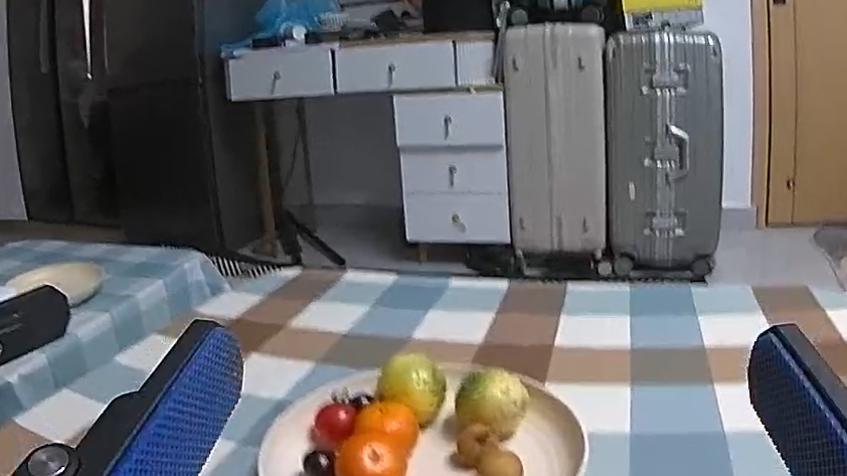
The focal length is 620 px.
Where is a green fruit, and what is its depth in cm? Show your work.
Location: (407, 378)
Opposite edges: (383, 365), (443, 403)
Size in pixels = √((443 - 383)² + (403 - 365)²) = 71 px
Physical size ≈ 4.8 cm
Distance = focal length · physical size / size in pixels = 620 · 4.8 / 71 = 41.9 cm
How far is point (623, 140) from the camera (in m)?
1.81
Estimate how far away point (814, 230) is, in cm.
217.8
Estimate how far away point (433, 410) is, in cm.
39.2
